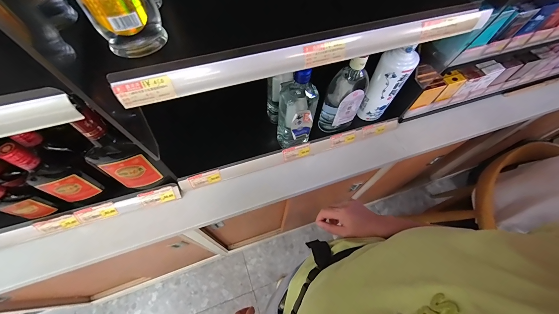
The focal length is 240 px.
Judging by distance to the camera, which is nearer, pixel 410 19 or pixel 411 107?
pixel 410 19

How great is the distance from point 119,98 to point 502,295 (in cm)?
41.3

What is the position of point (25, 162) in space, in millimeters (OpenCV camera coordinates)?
(-383, 9, 363)

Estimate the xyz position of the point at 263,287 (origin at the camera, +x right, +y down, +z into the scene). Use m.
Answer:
(-0.078, 0.651, 1.196)

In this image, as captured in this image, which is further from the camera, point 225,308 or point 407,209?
point 407,209

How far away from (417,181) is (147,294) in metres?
1.517

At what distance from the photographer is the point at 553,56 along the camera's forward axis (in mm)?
687

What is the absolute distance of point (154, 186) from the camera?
1.695ft

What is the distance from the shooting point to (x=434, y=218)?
912mm

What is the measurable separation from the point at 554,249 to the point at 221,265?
1.236m

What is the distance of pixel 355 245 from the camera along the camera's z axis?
0.414 metres

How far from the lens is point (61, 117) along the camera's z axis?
28.2 centimetres

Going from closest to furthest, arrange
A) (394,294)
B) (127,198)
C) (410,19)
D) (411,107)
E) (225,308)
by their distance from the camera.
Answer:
1. (394,294)
2. (410,19)
3. (127,198)
4. (411,107)
5. (225,308)

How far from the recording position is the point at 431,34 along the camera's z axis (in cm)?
37.4

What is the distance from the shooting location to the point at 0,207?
421mm

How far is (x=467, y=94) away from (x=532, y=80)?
281 mm

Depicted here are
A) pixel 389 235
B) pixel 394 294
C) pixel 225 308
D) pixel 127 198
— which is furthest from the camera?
pixel 225 308

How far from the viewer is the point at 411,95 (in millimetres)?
585

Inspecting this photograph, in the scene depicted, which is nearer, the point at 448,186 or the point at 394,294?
the point at 394,294

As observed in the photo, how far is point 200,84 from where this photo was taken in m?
0.316

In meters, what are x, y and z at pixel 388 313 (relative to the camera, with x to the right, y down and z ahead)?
(0.096, 0.138, 0.212)

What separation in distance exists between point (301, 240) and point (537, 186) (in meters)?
0.932

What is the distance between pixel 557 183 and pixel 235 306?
4.144 feet
